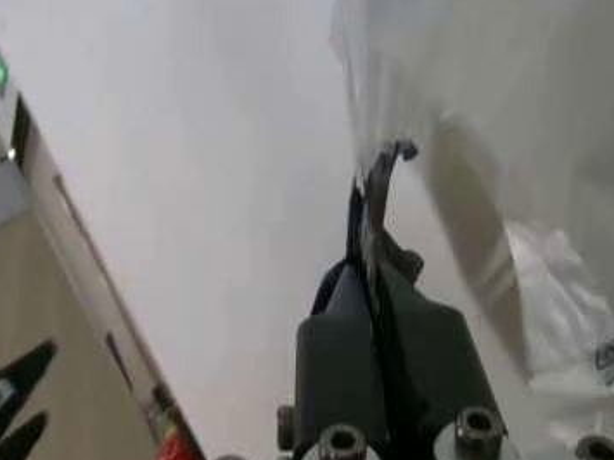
Distance of the spot at pixel 73,429 from the lens (feet)?
6.8 feet
Distance of the spot at pixel 71,388 from the lens (feet)?
7.0 feet
Distance of the spot at pixel 16,239 from the lens (feet)?
7.3 feet
Distance of the spot at pixel 70,341 from the lens (feet)?
7.2 feet
Distance of the spot at pixel 274,248 from the lens (feet)?
2.3 feet
Distance of the spot at pixel 45,241 from the lens (feet)?
7.5 feet
Can you tell if the spot at pixel 92,327 is more than 20 feet away from the camera? Write 1 for yes and 0 for no.
0
How far apart are the spot at pixel 71,388 and the spot at pixel 70,341 in real space, point to point (feet)?
0.5 feet
